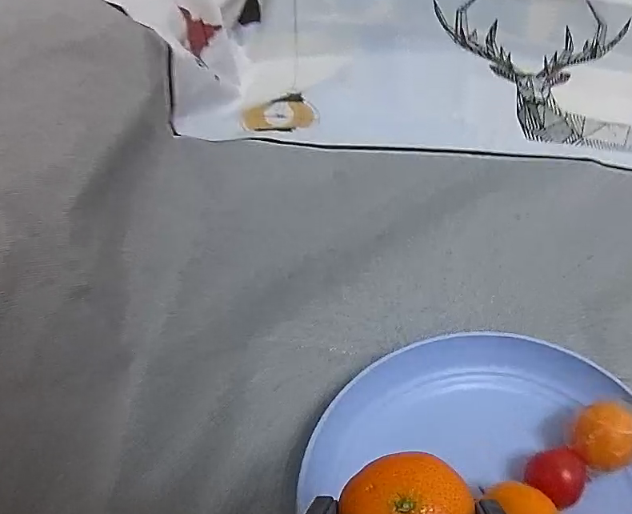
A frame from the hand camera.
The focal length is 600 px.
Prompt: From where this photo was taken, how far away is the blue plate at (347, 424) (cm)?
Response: 28

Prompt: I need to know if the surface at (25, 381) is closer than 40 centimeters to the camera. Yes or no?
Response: yes

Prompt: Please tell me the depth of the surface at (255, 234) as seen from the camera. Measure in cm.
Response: 40

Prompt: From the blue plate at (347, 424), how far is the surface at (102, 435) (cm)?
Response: 13

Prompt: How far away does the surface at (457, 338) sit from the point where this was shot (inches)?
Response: 12

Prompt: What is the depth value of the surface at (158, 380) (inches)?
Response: 13

